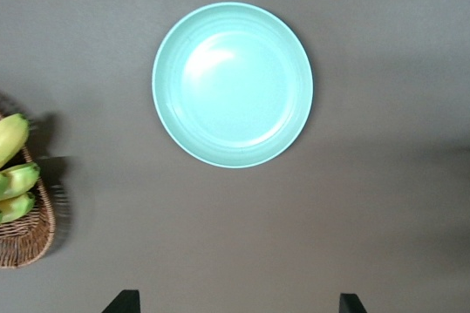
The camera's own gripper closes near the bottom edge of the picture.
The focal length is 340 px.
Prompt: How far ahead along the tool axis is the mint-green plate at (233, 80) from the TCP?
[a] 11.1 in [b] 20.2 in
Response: a

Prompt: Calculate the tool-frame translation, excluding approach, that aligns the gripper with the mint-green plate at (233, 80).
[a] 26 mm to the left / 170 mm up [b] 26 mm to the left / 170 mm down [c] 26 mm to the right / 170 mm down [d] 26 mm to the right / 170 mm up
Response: a

